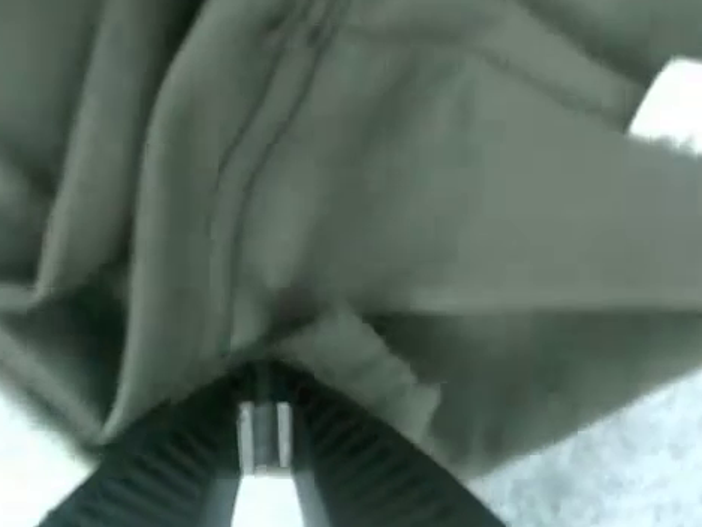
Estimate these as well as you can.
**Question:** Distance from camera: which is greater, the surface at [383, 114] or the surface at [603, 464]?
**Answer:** The surface at [603, 464].

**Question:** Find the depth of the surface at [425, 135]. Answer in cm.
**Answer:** ~12.9 centimetres.

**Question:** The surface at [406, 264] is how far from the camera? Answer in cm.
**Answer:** ~13.4 centimetres.

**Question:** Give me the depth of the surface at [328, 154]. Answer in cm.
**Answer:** ~13.0 centimetres.

